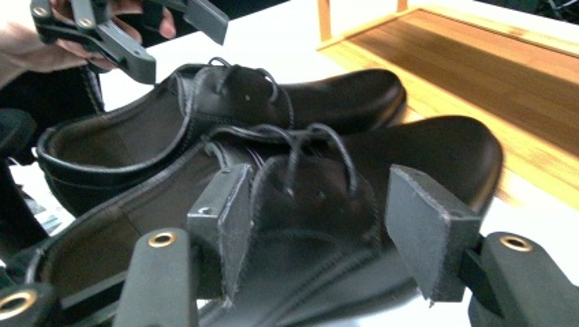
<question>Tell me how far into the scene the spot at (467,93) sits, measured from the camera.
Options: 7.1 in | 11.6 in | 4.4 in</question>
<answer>11.6 in</answer>
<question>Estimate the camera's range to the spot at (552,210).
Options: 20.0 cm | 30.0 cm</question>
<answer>20.0 cm</answer>
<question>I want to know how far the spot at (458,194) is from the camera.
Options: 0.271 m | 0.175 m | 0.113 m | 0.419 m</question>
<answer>0.175 m</answer>
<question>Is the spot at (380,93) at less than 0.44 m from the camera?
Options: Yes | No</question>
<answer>Yes</answer>
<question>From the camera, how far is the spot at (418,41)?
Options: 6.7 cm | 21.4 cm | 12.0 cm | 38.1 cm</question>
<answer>38.1 cm</answer>
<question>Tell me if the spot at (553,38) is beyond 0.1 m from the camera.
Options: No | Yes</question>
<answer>Yes</answer>
